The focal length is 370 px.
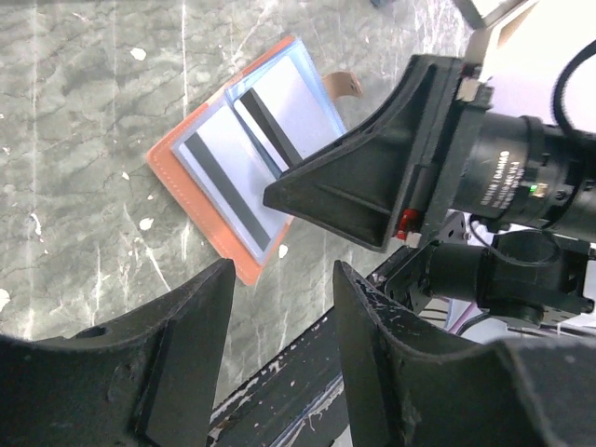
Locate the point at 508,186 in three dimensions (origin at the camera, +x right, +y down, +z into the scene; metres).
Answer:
(0.107, -0.020, 0.182)

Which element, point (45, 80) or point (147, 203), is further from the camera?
point (147, 203)

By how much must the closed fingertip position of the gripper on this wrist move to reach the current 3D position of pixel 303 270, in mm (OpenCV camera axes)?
(4, 17, 148)

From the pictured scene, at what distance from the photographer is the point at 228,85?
235mm

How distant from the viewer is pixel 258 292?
10.50 inches

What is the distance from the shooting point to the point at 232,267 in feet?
0.495

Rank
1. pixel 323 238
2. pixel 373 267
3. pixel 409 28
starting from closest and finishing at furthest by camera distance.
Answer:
pixel 323 238
pixel 373 267
pixel 409 28

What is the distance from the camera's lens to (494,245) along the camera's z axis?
36.5cm

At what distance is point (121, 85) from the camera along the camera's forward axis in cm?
19.6

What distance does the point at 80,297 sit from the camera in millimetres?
187

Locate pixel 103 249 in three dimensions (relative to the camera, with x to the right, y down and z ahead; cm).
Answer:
(-10.3, 1.2, 19.4)

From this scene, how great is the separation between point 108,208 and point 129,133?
0.043 metres

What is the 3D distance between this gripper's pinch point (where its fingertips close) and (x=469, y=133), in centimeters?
10.2

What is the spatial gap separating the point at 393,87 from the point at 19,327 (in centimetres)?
36.3

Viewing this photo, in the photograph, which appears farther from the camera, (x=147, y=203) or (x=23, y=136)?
(x=147, y=203)

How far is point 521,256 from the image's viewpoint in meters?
0.333

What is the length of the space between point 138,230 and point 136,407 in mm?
160

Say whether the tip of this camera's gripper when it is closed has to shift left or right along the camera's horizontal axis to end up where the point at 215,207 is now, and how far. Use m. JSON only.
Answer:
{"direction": "left", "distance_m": 0.052}

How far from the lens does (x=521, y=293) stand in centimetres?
32.1

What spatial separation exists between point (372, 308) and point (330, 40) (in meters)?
0.277

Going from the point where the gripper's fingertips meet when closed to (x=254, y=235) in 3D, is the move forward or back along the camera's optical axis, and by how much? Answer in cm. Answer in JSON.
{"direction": "forward", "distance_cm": 9.7}

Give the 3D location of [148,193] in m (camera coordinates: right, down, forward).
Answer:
(-0.085, -0.019, 0.209)

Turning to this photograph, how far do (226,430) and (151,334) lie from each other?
0.218 meters

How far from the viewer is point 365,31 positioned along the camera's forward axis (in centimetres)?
33.9

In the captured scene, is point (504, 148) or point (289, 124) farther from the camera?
point (289, 124)

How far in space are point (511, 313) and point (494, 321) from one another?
3.3cm

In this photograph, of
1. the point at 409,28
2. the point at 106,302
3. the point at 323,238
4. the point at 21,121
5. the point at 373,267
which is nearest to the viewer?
the point at 21,121
